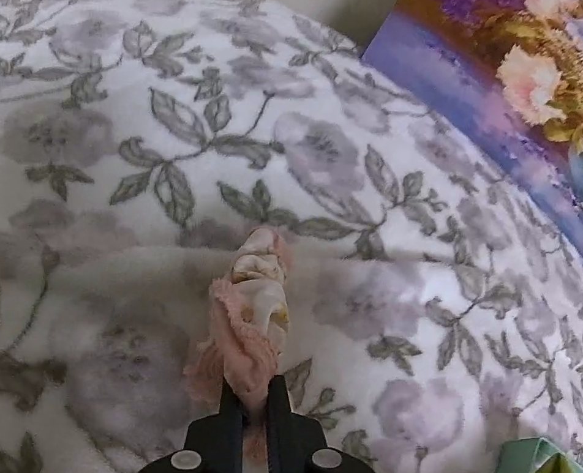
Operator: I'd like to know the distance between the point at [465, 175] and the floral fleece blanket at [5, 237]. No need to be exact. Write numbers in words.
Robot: Three hundred forty-six millimetres
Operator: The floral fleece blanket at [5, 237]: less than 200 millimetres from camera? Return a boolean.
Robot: True
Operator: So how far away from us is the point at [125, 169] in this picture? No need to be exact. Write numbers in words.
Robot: One hundred ninety millimetres
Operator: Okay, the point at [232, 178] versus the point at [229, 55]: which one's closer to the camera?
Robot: The point at [232, 178]
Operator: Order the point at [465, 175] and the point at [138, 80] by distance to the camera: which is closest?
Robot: The point at [138, 80]
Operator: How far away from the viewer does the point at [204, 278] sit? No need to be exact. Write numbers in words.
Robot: One hundred seventy-one millimetres
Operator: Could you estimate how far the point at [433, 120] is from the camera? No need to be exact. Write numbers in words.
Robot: Three hundred forty-one millimetres
